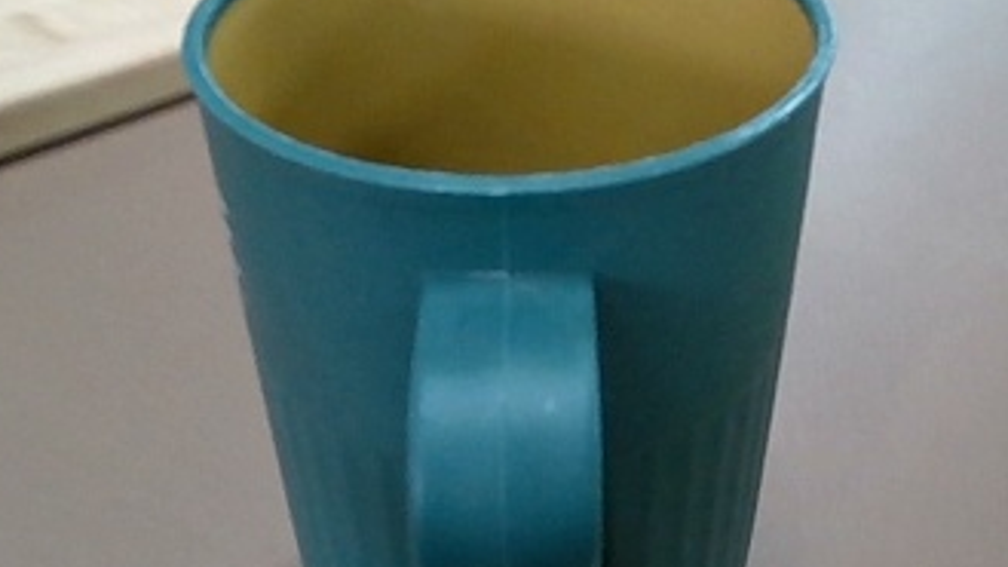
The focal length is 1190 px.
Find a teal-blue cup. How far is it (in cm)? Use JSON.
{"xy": [513, 133], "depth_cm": 18.8}
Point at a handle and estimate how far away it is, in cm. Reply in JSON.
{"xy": [507, 455], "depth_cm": 10.6}
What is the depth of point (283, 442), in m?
0.15
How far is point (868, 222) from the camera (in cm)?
40.5
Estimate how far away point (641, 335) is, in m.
0.13
